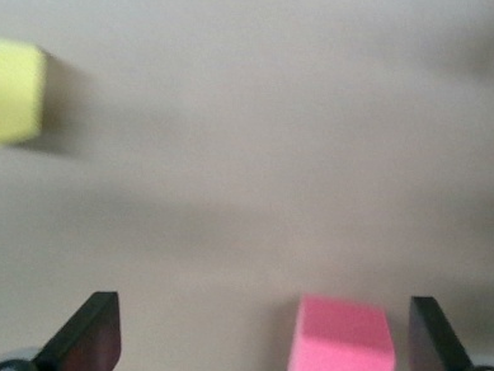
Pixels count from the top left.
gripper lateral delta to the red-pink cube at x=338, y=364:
right by 3.6 cm
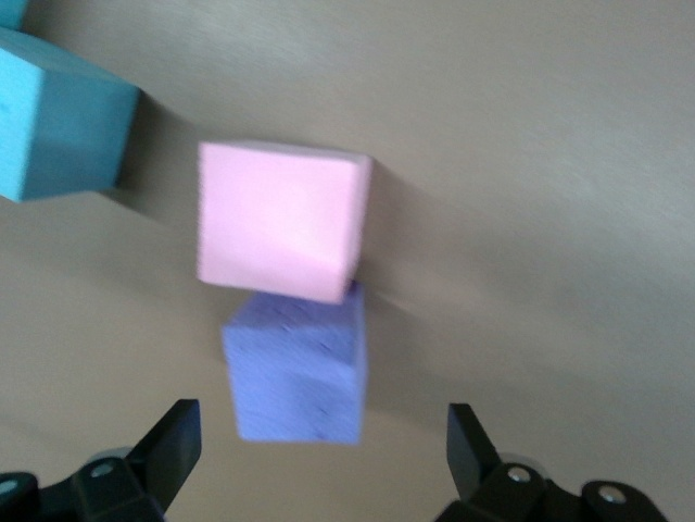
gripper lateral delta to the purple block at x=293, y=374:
left by 1.6 cm
